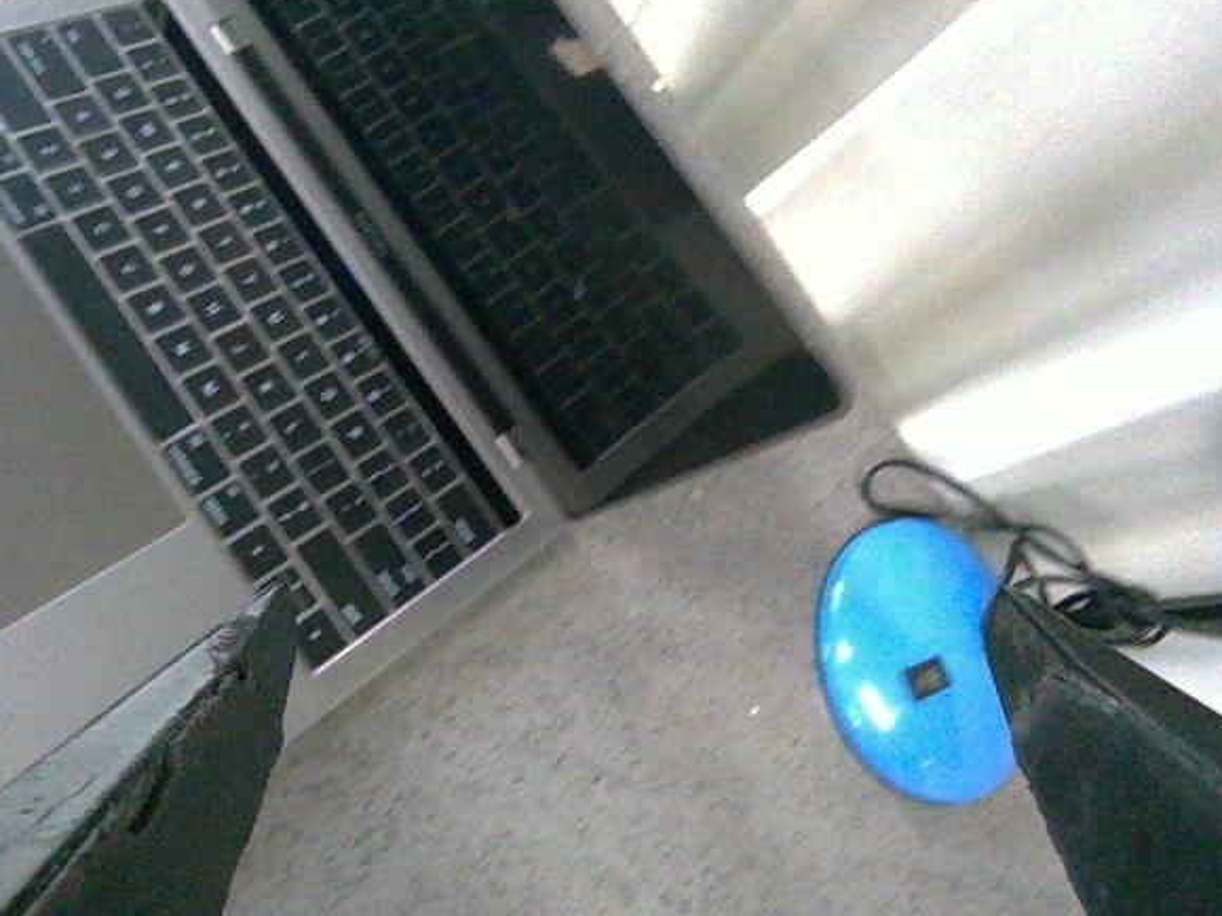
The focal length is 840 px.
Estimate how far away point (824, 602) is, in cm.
41.2
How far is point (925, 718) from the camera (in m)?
0.390
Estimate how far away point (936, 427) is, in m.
0.466
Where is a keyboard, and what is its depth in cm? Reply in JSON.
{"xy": [222, 313], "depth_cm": 32.7}
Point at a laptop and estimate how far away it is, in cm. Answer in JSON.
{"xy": [300, 273], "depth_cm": 34.7}
